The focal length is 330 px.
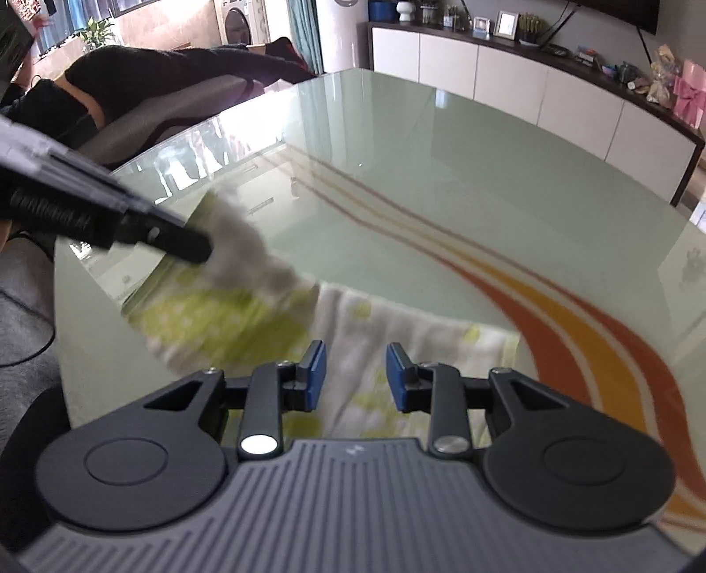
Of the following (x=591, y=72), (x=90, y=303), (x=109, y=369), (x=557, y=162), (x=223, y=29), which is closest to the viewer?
(x=109, y=369)

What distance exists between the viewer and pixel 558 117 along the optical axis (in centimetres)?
118.9

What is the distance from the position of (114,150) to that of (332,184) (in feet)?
2.380

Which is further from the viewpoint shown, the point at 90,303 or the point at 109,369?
the point at 90,303

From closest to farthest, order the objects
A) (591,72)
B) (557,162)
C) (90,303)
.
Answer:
(90,303) < (557,162) < (591,72)

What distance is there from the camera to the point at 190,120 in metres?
0.776

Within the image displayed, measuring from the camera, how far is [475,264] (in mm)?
271

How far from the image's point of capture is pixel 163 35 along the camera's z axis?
80.14 inches

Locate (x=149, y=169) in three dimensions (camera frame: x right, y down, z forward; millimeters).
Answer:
(-335, -170, 427)

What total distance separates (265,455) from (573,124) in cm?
165.0

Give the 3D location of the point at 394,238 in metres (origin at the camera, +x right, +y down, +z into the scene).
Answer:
(0.033, -0.034, 0.295)

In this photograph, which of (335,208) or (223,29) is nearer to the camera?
(335,208)

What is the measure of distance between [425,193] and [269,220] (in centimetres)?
16.6

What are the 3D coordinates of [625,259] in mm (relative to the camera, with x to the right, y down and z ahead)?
(281, -17, 260)

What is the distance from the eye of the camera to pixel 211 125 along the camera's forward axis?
1.652 feet

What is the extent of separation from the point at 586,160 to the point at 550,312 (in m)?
0.312

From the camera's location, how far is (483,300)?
0.811ft

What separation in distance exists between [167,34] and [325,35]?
1683 mm

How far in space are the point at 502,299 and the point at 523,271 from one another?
0.040 m

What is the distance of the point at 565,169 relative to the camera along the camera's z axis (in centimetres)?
36.5

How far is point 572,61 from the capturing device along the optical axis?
1.100 meters

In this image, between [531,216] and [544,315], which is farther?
[531,216]

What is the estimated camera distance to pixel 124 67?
2.268ft
